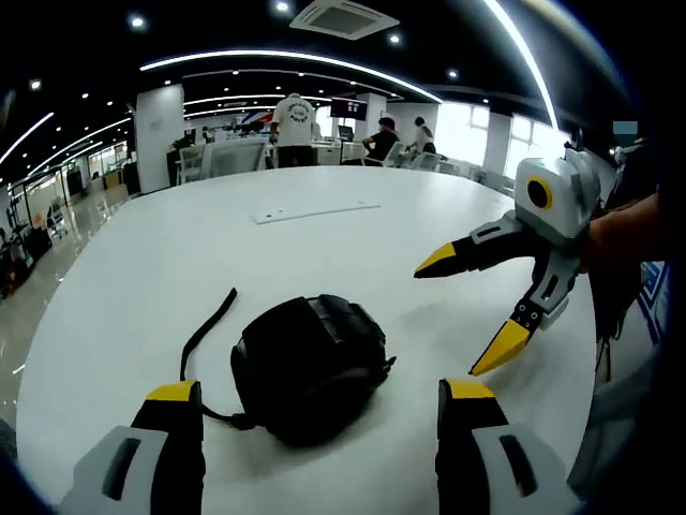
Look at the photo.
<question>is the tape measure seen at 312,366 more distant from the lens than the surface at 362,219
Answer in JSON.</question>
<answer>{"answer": false}</answer>
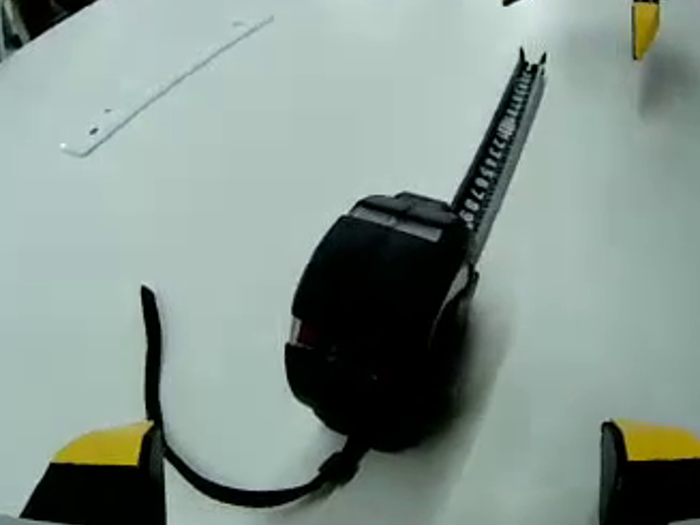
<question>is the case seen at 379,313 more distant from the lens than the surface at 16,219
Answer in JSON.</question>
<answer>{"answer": false}</answer>
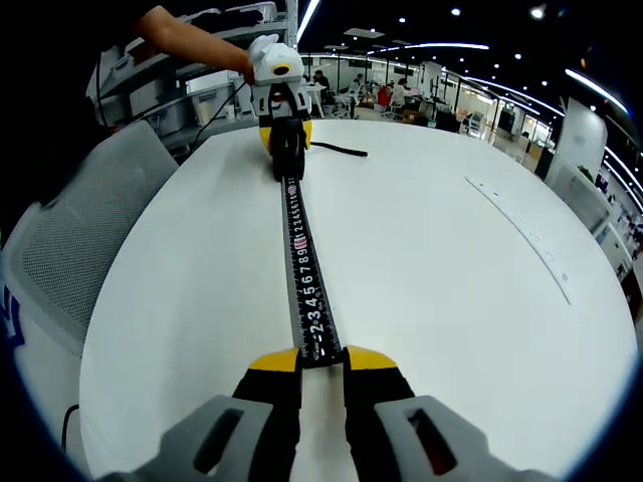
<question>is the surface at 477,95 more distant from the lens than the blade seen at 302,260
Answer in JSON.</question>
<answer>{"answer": true}</answer>
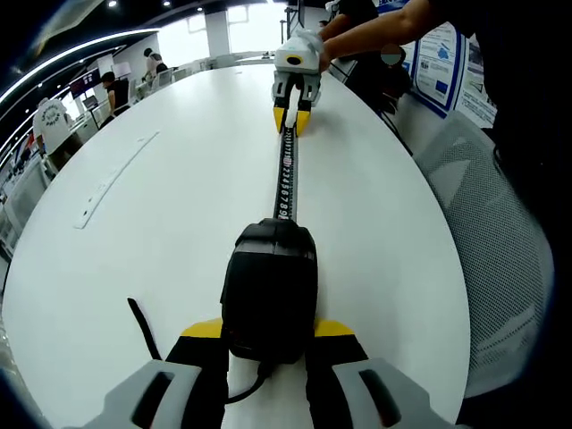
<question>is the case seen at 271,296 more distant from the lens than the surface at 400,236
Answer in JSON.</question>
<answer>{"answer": false}</answer>
